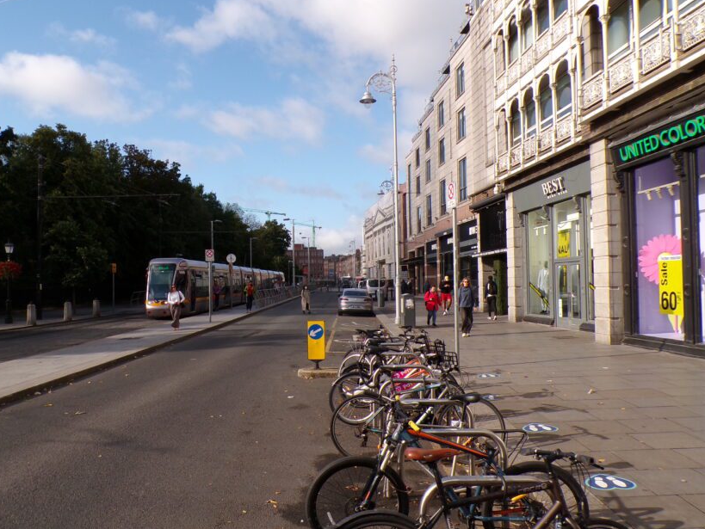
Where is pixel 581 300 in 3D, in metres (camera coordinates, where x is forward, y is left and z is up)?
(18.53, -6.92, -1.10)

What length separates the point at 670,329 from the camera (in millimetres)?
13956

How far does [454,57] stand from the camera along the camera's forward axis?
36.1 m

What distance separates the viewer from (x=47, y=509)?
4745mm

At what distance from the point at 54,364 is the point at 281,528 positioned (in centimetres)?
1040

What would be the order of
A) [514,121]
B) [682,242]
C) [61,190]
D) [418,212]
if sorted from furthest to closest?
[418,212]
[61,190]
[514,121]
[682,242]

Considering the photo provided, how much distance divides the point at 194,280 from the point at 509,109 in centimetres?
1928

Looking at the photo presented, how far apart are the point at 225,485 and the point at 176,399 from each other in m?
4.29

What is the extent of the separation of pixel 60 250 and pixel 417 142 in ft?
98.9

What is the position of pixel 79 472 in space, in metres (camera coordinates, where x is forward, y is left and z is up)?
(5.71, 2.67, -2.04)

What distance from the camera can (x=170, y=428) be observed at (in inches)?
295

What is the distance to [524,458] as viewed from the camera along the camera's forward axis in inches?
231

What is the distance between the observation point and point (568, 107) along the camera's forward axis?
18716 mm

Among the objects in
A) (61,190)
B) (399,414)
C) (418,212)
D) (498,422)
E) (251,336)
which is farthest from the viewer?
(418,212)

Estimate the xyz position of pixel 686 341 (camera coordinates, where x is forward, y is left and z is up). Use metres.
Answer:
(12.84, -6.94, -1.60)

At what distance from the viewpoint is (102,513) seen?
4.69 meters

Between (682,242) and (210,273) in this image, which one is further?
(210,273)

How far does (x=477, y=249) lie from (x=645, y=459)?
24.3 meters

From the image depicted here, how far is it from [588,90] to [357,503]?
15172mm

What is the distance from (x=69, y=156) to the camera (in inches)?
1695

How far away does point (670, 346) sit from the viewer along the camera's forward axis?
13360mm

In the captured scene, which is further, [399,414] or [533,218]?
[533,218]
